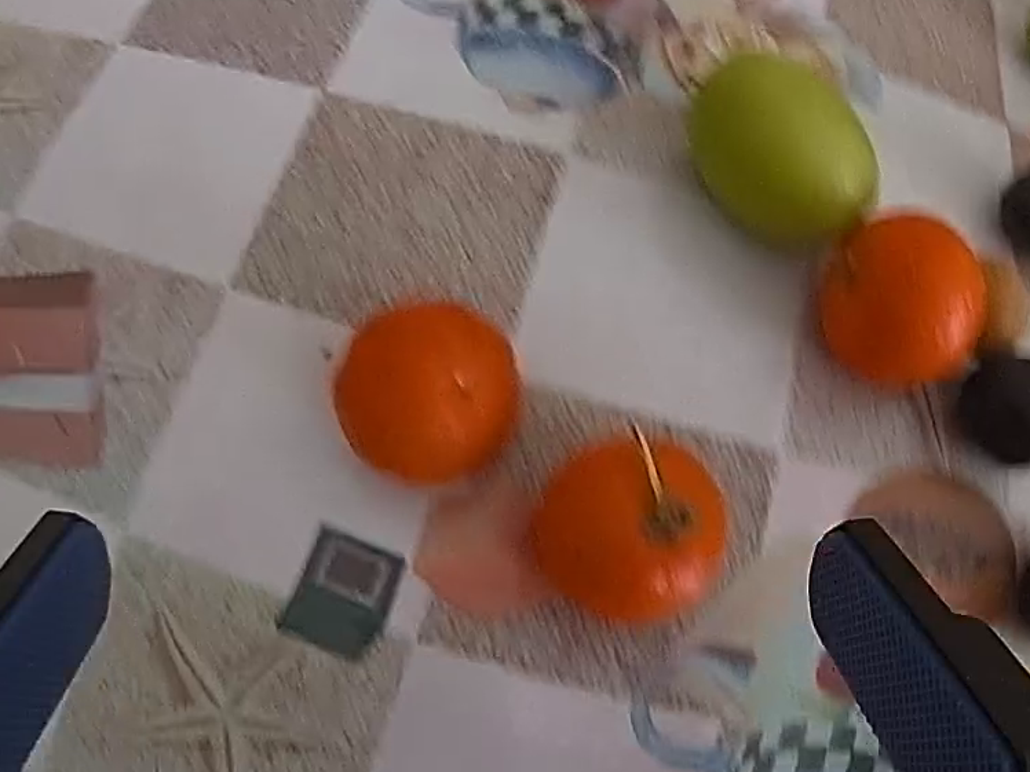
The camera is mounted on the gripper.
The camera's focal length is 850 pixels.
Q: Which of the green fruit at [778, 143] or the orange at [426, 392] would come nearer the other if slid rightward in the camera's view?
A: The orange
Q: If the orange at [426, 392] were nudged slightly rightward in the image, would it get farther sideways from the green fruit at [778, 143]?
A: No
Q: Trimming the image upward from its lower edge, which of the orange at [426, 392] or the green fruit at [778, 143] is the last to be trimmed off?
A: The green fruit
